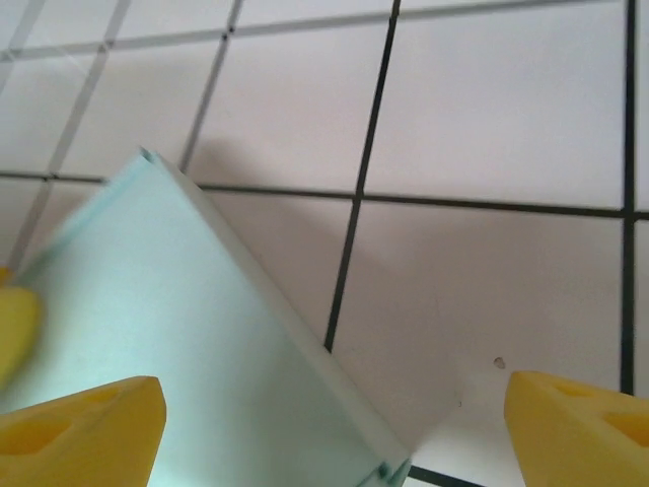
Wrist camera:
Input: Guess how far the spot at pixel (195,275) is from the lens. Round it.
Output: 0.16 m.
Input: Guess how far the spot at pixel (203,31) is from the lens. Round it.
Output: 0.24 m.
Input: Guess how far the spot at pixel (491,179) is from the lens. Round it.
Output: 0.16 m.
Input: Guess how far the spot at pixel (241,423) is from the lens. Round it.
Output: 0.14 m.
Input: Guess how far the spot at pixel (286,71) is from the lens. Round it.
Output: 0.21 m.
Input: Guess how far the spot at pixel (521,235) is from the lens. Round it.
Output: 0.15 m.
